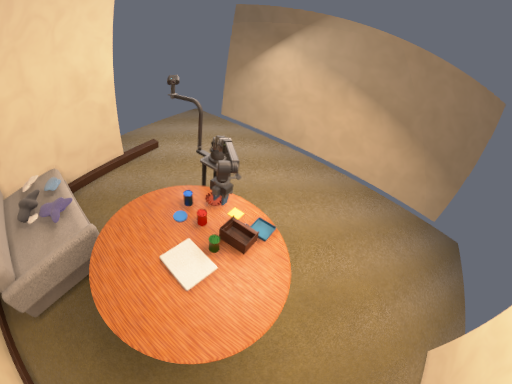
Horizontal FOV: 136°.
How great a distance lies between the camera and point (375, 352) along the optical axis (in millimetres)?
1371

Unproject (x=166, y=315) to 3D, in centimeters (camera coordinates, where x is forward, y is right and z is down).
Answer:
(82.0, -41.0, 56.5)

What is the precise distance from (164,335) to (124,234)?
0.634m

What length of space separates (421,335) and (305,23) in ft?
14.808

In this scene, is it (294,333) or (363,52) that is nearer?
(294,333)

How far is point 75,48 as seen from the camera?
1367 millimetres

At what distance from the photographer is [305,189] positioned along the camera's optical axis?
2994 millimetres

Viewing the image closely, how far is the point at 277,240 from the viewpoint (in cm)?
127.2

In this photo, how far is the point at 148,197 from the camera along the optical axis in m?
1.346

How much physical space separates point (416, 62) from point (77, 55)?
429.0 cm

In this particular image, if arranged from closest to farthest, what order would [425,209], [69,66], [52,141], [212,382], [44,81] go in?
[212,382]
[44,81]
[69,66]
[52,141]
[425,209]

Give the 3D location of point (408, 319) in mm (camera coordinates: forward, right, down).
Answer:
(1621, 1632, 1364)

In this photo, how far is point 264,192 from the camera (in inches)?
110.10

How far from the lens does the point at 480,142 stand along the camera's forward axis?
76.38 inches

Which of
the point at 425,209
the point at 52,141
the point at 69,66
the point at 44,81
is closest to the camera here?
the point at 44,81

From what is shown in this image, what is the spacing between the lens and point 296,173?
325.9 cm

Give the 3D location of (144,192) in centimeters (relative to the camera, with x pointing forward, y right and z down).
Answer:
(242.0, -137.2, 0.6)

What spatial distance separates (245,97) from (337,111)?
1844 mm

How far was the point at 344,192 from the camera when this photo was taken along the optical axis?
3.111 meters

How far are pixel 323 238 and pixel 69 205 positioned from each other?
8.892ft

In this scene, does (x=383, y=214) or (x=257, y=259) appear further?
(x=383, y=214)

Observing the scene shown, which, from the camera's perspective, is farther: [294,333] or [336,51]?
[336,51]

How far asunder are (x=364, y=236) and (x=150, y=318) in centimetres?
251.3
